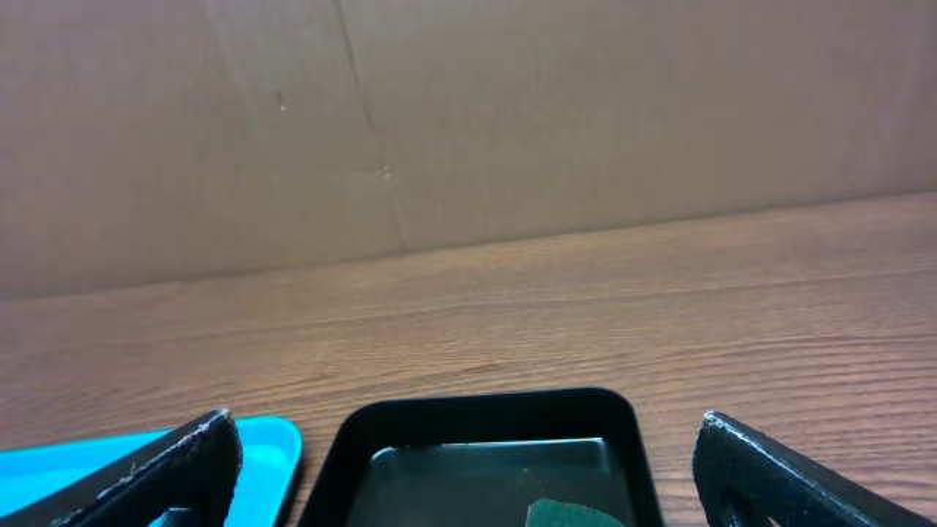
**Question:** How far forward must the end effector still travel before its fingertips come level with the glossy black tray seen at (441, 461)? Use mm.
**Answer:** 166 mm

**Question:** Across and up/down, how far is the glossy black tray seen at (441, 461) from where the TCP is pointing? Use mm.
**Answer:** left: 17 mm, then down: 187 mm

